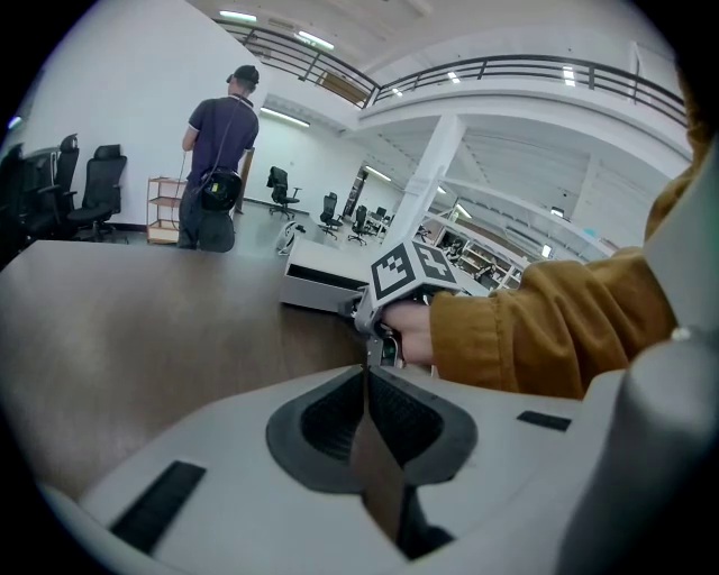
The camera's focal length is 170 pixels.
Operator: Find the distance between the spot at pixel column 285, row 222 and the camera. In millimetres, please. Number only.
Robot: 3437
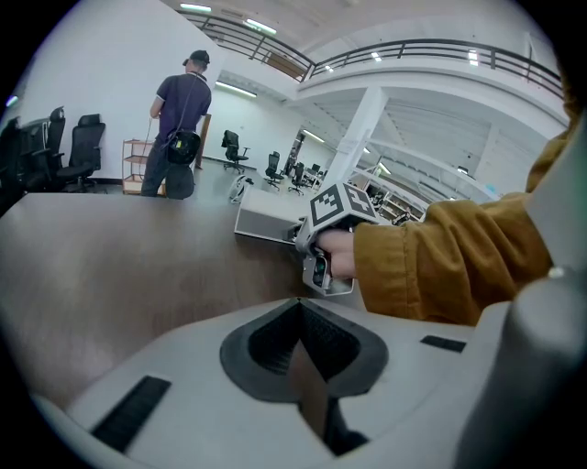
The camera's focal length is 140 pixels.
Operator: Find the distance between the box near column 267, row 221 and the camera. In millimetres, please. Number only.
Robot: 327
